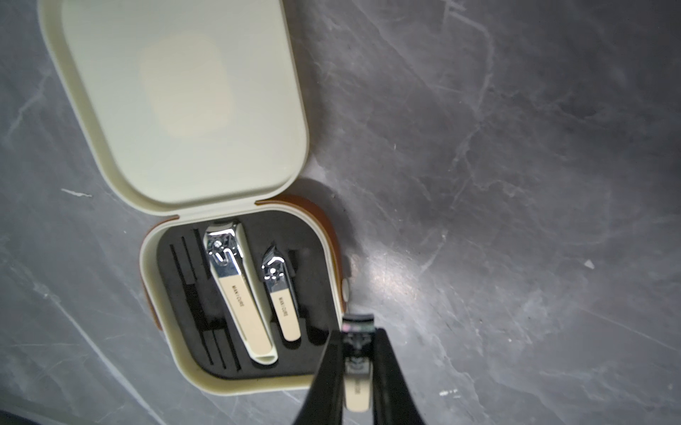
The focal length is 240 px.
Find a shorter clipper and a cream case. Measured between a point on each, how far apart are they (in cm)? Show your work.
Shorter clipper: at (282, 294), depth ≈ 13.2 cm
Cream case: at (240, 385), depth ≈ 15.0 cm
Offset in the image plane ≈ 6.7 cm
Depth offset = 15.0 - 13.2 = 1.8 cm
Distance = √(offset in the image plane² + depth offset²) = √(6.7² + 1.8²) = 6.9 cm
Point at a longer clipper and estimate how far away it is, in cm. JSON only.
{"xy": [236, 290], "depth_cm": 13.0}
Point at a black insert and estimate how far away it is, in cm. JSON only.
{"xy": [313, 239], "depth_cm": 12.3}
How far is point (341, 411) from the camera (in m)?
0.078
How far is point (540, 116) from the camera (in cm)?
11.9
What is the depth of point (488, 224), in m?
0.133
